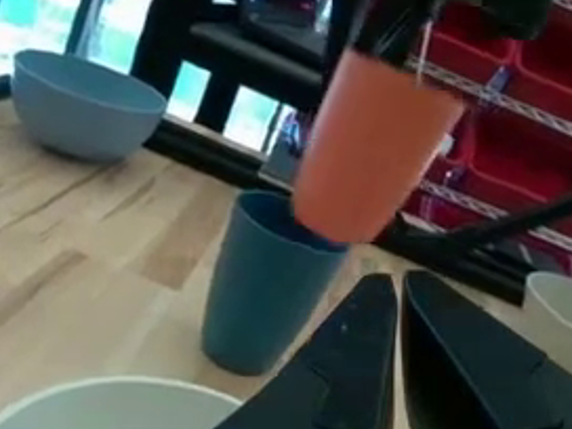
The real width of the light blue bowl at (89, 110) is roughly 0.130 m.
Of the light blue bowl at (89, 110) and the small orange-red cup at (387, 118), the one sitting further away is the light blue bowl.
